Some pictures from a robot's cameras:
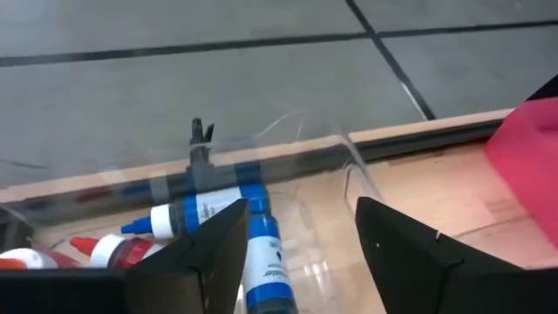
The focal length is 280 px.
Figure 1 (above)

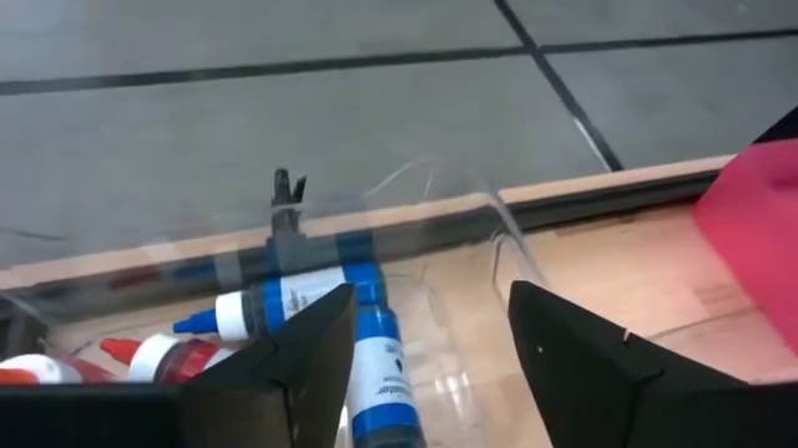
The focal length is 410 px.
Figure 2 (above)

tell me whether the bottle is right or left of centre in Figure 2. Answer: left
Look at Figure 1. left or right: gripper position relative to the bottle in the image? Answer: right
